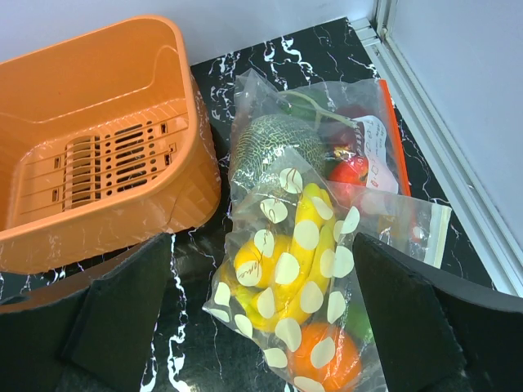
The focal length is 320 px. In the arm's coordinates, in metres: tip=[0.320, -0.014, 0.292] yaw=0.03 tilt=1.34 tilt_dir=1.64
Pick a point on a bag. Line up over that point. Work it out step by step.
Bag: at (340, 124)
Going straight down, the gripper lands at: (296, 299)
Error right in the picture ≈ 0.062 m
Error up in the picture ≈ 0.211 m
Picture right, in the arm's axes = (cos(yaw), sin(yaw)) = (cos(0.03), sin(0.03)) = (1.000, 0.030)
Picture up, in the arm's axes = (-sin(yaw), cos(yaw)) = (-0.030, 1.000)
Move = error right * picture right + error up * picture up = 0.062 * (1.000, 0.030) + 0.211 * (-0.030, 1.000) = (0.056, 0.213) m
New position = tip + move = (0.320, -0.014) + (0.056, 0.213) = (0.376, 0.199) m
Distance to move = sqrt(0.056^2 + 0.213^2) = 0.220 m
Lined up before the move (within 0.02 m)? 0.220 >= 0.02, so no
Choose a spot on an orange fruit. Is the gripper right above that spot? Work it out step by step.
Orange fruit: at (341, 369)
Going straight down, the gripper lands at: (296, 299)
Error right in the picture ≈ 0.035 m
Error up in the picture ≈ -0.059 m
Picture right, in the arm's axes = (cos(yaw), sin(yaw)) = (cos(0.03), sin(0.03)) = (1.000, 0.030)
Picture up, in the arm's axes = (-sin(yaw), cos(yaw)) = (-0.030, 1.000)
Move = error right * picture right + error up * picture up = 0.035 * (1.000, 0.030) + (-0.059) * (-0.030, 1.000) = (0.037, -0.058) m
New position = tip + move = (0.320, -0.014) + (0.037, -0.058) = (0.357, -0.072) m
Distance to move = sqrt(0.037^2 + (-0.058)^2) = 0.069 m
Lined up (within 0.02 m)? 0.069 >= 0.02, so no
